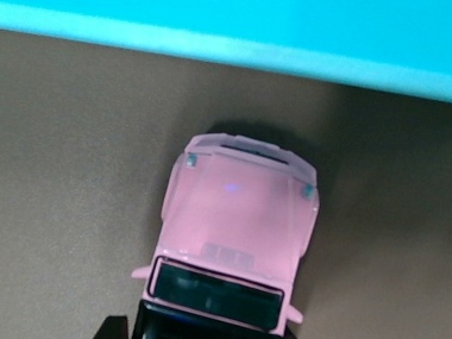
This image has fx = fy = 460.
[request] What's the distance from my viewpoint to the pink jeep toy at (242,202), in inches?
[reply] Maybe 5.7 inches.
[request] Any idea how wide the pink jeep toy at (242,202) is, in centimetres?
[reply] roughly 4.7 centimetres
